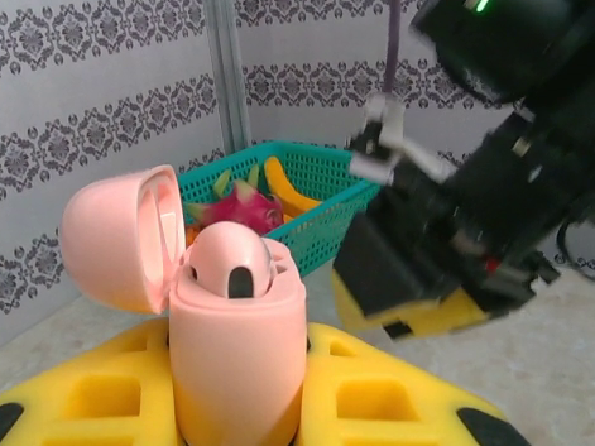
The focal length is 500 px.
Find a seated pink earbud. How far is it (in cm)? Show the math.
Location: (233, 272)
Opposite edges: (216, 294), (249, 229)
Apparent size = √((249 - 216)² + (294 - 229)²) = 73 px
Physical size ≈ 1.1 cm
Depth = focal length × physical size / apparent size = 500 × 1.1 / 73 = 7.5 cm
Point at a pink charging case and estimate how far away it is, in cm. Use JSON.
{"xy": [233, 370], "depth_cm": 6.5}
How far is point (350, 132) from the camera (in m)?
0.780
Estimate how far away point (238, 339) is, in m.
0.064
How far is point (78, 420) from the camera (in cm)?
6.7
